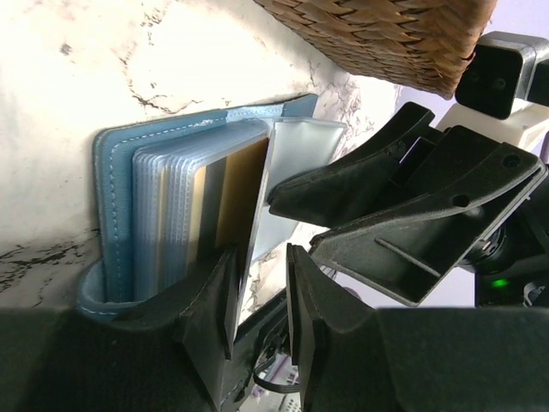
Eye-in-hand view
What's the camera's distance to point (337, 311)? Report lengths in cm.
Answer:
Roughly 7.7 centimetres.
what is distance of point (71, 248) to the camera
Report lengths in cm.
Answer:
Roughly 9.5 centimetres.
Say the depth of point (117, 125). Report lengths in cm.
Answer:
Roughly 9.3 centimetres.
